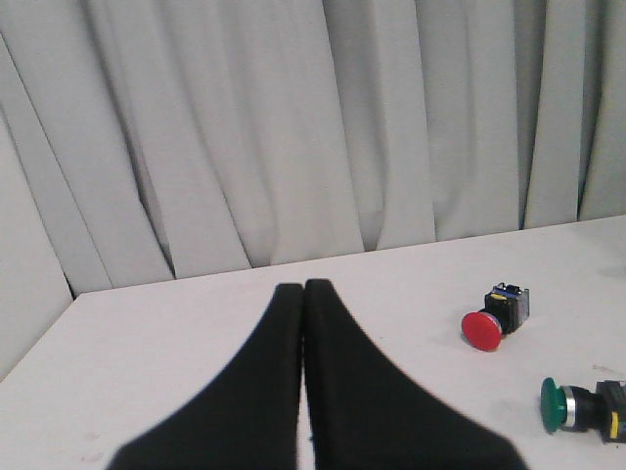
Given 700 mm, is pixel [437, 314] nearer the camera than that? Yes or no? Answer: yes
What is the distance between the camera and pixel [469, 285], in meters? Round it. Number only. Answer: 0.61
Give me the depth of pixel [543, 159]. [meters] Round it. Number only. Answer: 0.68
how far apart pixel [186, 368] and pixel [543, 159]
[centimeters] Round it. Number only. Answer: 54
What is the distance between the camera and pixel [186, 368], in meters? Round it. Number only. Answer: 0.53
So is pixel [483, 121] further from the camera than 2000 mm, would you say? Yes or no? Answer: no
